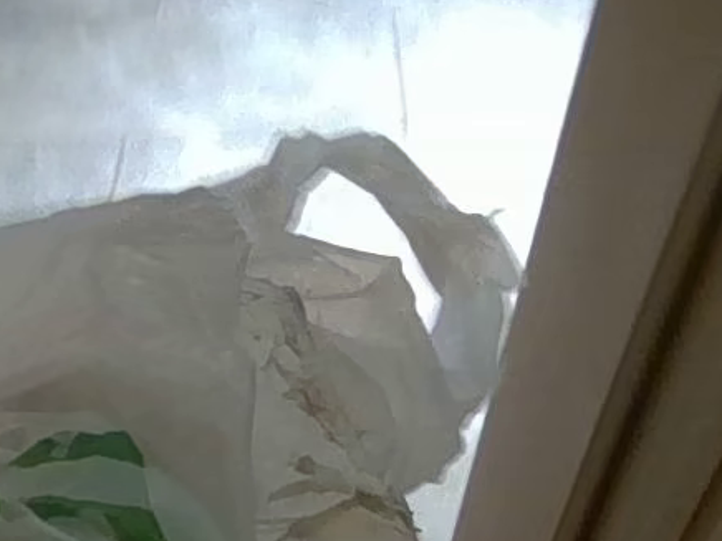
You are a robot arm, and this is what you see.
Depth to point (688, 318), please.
0.471 m
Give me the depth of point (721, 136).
0.436 m
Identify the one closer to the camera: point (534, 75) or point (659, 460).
Point (659, 460)
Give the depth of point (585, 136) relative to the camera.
0.576 m
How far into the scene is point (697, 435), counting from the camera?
0.468 m
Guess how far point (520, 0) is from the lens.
1.987 m
